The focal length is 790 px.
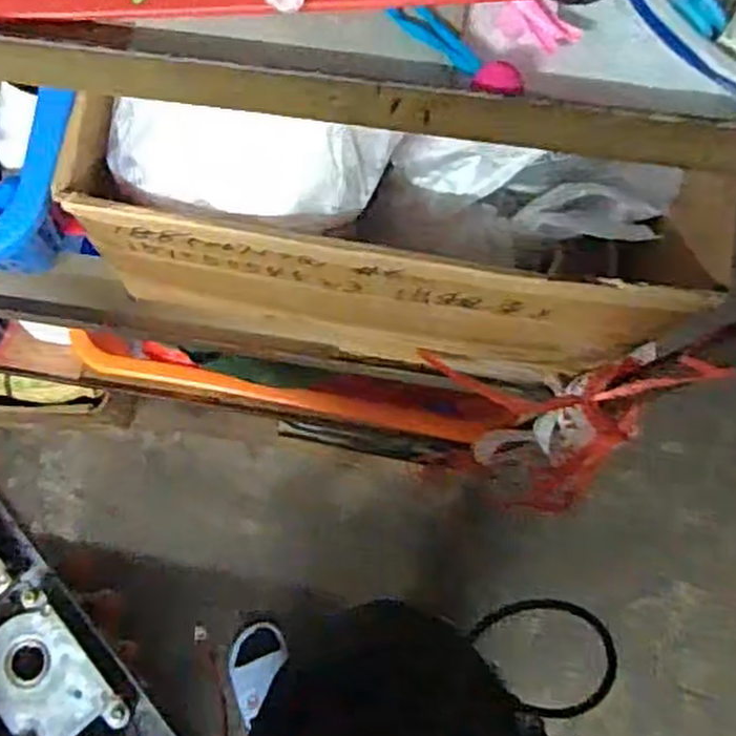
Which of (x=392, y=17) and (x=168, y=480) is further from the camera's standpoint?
(x=168, y=480)

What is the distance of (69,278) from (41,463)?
956 millimetres

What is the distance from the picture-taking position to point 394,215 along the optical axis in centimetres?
54.9

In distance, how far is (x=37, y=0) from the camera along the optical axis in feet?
0.790

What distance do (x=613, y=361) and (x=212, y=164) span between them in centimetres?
32.0

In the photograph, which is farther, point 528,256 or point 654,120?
point 528,256

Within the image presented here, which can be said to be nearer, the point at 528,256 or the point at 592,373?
the point at 528,256

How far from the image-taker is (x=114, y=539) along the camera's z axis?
4.752 ft

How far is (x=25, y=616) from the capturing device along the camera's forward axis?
376 millimetres

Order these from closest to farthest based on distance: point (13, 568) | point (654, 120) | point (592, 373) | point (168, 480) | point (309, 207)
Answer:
1. point (654, 120)
2. point (13, 568)
3. point (309, 207)
4. point (592, 373)
5. point (168, 480)

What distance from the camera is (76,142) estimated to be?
444mm

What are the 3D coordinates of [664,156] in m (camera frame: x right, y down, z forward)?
(0.085, -0.062, 0.243)

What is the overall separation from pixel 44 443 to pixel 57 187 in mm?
1118

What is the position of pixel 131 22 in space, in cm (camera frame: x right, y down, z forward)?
(-7.6, -11.1, 24.1)

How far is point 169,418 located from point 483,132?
130.2cm

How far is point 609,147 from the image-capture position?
0.239 metres

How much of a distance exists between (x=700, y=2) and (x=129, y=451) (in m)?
1.347

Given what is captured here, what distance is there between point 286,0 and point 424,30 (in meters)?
0.044

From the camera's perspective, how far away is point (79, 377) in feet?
3.279

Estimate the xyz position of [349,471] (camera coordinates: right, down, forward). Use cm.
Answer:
(-4.2, 19.1, 148.9)

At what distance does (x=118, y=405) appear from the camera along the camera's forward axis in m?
1.419

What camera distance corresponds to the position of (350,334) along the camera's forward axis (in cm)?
64.6

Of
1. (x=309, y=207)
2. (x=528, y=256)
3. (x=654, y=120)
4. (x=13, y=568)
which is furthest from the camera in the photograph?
(x=528, y=256)
